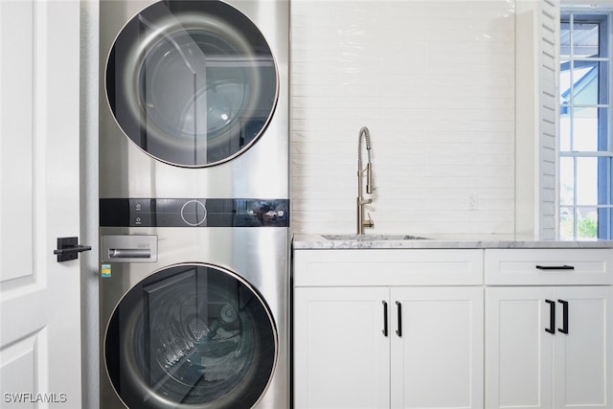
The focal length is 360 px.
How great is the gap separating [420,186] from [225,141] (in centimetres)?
130

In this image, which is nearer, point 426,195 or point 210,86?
point 210,86

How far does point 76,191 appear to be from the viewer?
120 centimetres

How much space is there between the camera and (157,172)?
1359 millimetres

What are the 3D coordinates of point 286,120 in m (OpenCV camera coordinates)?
(-0.08, -0.32, 1.37)

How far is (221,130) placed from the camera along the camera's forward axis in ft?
4.44

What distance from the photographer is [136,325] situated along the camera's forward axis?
4.44 ft

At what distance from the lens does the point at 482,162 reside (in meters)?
2.19

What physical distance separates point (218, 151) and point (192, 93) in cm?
24

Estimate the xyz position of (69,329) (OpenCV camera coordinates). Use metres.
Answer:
(-0.76, 0.40, 1.15)

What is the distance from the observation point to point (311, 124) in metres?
2.13

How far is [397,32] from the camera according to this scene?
7.07ft

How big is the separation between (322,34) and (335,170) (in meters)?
0.81

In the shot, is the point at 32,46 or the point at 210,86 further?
the point at 210,86

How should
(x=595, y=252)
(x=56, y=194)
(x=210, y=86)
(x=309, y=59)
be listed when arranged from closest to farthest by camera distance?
(x=56, y=194) → (x=210, y=86) → (x=595, y=252) → (x=309, y=59)

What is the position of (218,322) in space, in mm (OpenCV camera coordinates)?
(-332, 446, 1354)

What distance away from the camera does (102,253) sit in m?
1.35

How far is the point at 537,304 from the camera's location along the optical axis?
158 cm

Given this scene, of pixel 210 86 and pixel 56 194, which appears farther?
pixel 210 86

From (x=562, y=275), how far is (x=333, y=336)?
1055 mm

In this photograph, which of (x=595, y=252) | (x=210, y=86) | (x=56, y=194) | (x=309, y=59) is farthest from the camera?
(x=309, y=59)

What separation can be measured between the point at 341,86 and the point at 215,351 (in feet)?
5.19

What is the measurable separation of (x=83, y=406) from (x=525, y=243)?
197cm
